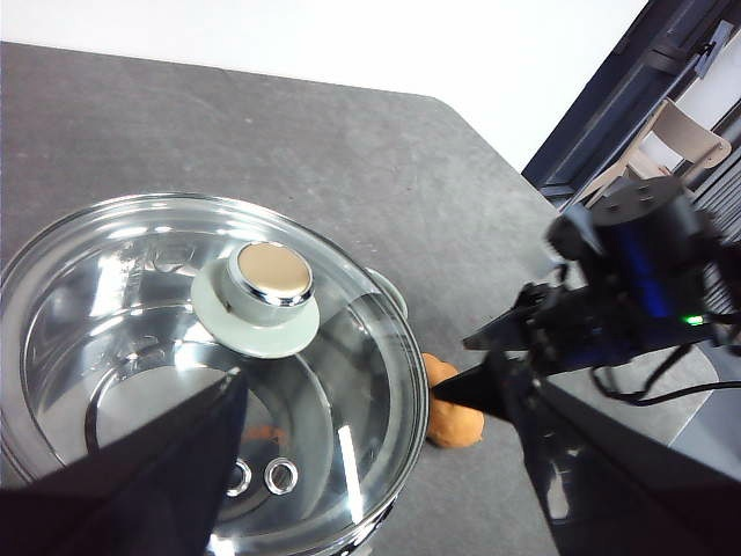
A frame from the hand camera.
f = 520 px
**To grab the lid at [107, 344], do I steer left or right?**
Left

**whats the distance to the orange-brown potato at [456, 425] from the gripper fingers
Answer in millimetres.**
352 mm

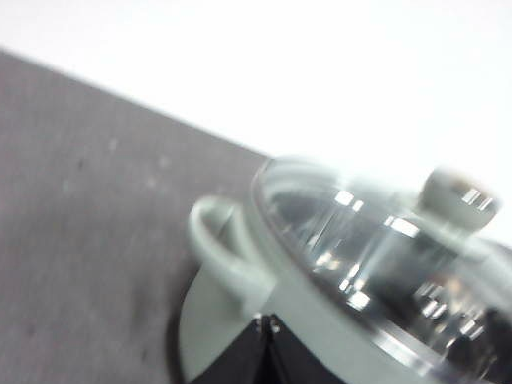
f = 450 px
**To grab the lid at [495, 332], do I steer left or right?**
Right

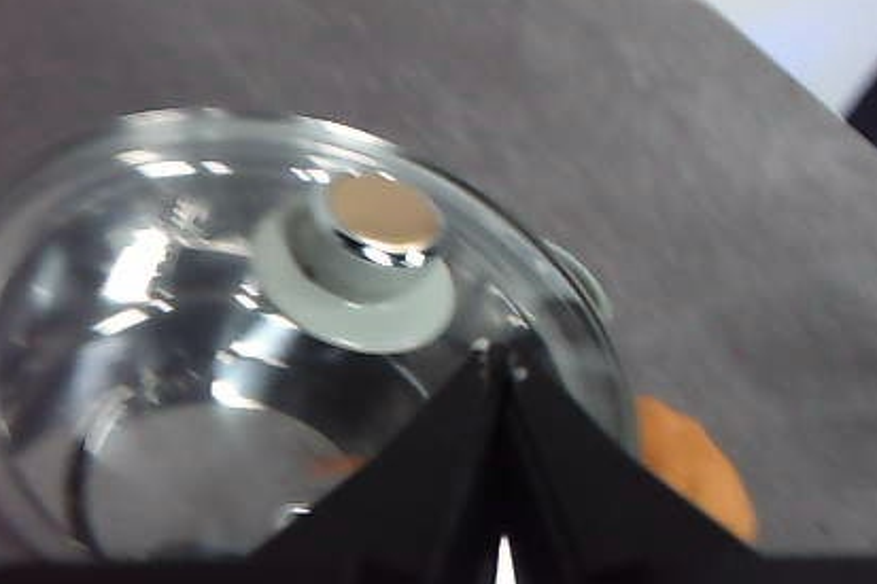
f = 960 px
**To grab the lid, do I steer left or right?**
Left

